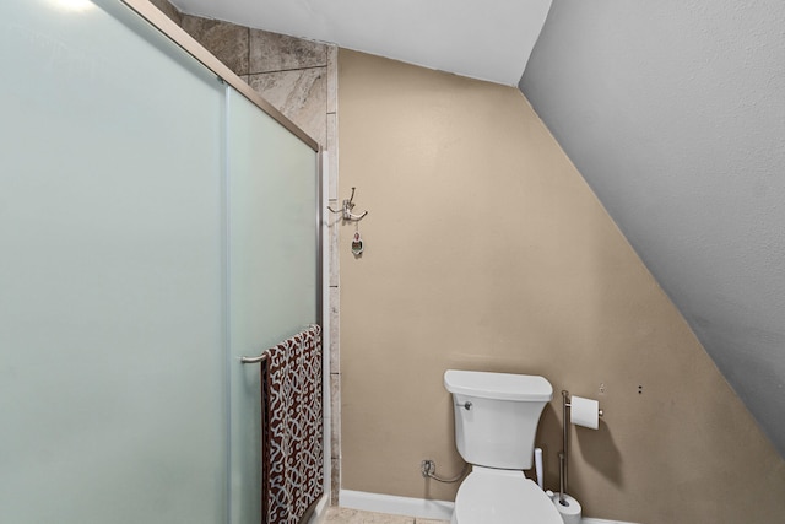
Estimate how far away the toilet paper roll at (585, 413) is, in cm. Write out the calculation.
Opposite edges: (569, 406), (602, 413)
Physical size ≈ 14.1 cm
Size in the image = √((602 - 569)² + (413 - 406)²) = 34 px
Focal length ≈ 350 px
Distance = focal length × physical size / size in the image = 350 × 14.1 / 34 = 145.1 cm
